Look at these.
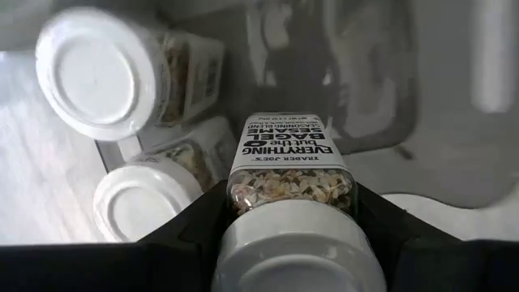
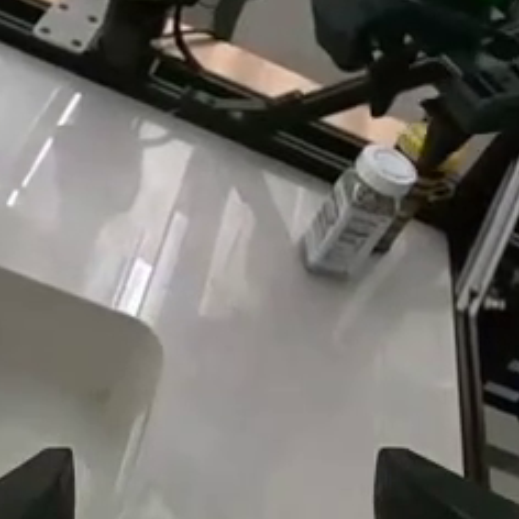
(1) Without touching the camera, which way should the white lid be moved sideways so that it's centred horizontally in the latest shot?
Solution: Left.
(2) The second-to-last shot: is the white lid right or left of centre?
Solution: Left.
